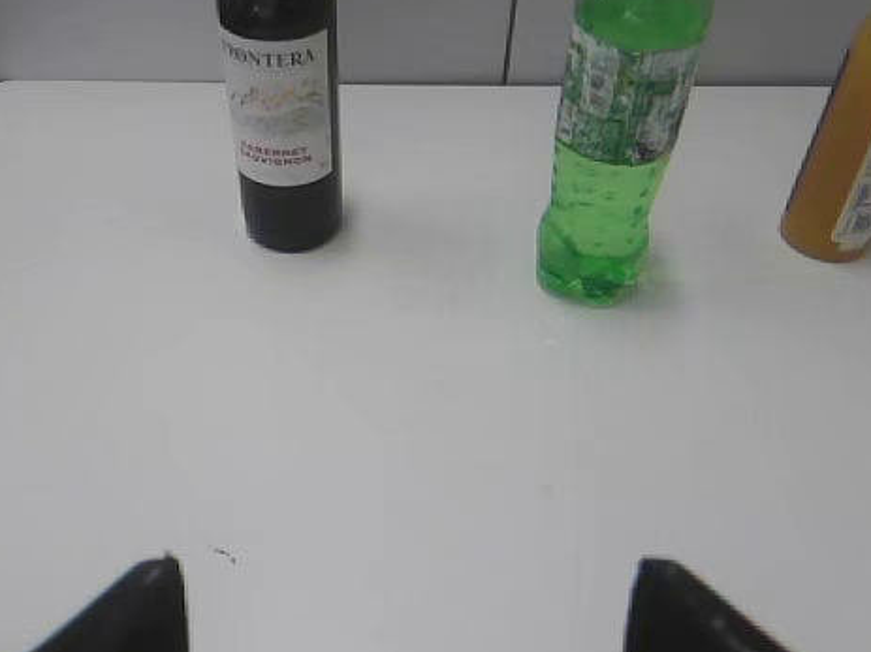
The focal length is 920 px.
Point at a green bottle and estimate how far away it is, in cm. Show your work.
Pixel: (640, 25)
Opposite edges: (559, 117), (676, 136)
Span in pixels = √((676 − 559)² + (136 − 117)²) = 119 px
True span ≈ 5.6 cm
Distance = focal length × true span ÷ span in pixels = 920 × 5.6 ÷ 119 = 43.3 cm
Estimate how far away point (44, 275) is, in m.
0.527
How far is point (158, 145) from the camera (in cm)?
62.2
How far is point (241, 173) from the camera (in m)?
0.517
